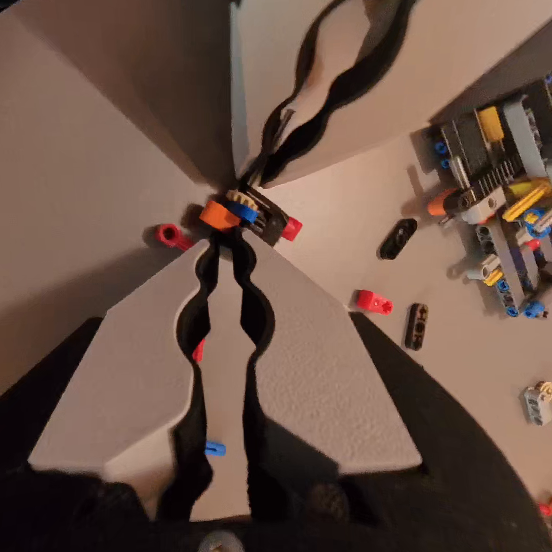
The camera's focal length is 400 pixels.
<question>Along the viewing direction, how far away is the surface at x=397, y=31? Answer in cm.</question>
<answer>It's roughly 10.3 centimeters from the lens.</answer>
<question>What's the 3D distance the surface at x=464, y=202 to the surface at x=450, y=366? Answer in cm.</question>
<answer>Looks like 8.7 centimeters.</answer>
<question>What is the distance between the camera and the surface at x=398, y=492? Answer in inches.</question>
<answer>That's 2.5 inches.</answer>
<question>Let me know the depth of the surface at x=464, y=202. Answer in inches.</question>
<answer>About 7.5 inches.</answer>
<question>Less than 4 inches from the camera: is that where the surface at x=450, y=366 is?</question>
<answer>no</answer>
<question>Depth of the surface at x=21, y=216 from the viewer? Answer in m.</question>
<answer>I'd estimate 0.124 meters.</answer>
